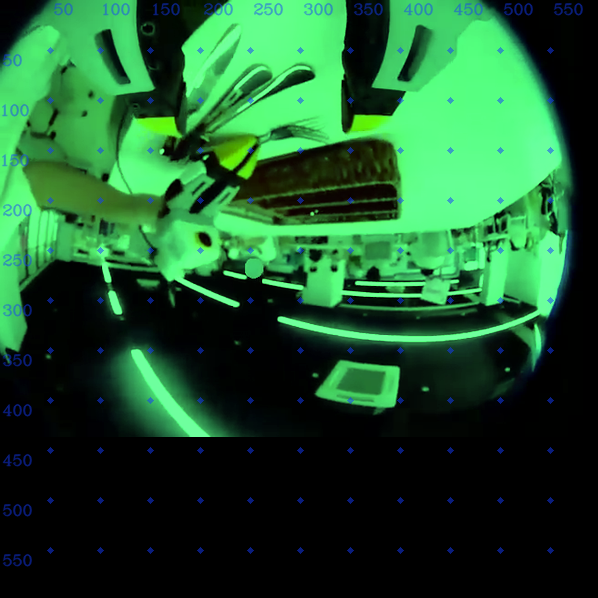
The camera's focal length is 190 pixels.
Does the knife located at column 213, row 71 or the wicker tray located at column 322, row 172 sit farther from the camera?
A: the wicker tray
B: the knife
A: the wicker tray
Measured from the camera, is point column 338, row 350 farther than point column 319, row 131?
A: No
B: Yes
B: Yes
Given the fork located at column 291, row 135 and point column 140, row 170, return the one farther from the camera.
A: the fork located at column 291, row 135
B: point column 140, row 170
B: point column 140, row 170
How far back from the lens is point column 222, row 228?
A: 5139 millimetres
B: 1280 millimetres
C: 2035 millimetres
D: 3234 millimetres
B: 1280 millimetres
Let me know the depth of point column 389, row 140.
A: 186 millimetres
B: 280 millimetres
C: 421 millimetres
A: 186 millimetres
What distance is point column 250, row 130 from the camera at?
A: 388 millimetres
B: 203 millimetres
B: 203 millimetres
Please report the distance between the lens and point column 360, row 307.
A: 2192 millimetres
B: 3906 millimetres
B: 3906 millimetres
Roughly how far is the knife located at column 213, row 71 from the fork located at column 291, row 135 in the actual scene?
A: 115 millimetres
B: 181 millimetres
A: 115 millimetres
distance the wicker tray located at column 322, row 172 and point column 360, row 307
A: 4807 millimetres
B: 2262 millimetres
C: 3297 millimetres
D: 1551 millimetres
A: 4807 millimetres
